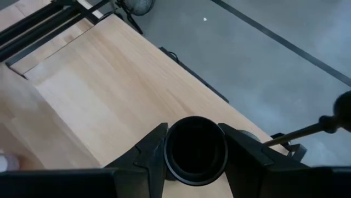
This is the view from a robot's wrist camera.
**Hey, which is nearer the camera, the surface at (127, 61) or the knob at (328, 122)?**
the knob at (328, 122)

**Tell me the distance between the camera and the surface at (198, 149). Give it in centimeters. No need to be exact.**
10 cm

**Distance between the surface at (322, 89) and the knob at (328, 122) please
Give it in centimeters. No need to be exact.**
168 cm

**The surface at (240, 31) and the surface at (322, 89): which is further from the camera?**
the surface at (240, 31)

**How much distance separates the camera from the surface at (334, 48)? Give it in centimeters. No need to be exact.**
157 cm

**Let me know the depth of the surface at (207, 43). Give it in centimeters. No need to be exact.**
158 cm

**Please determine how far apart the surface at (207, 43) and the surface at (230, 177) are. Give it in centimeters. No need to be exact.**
160 cm

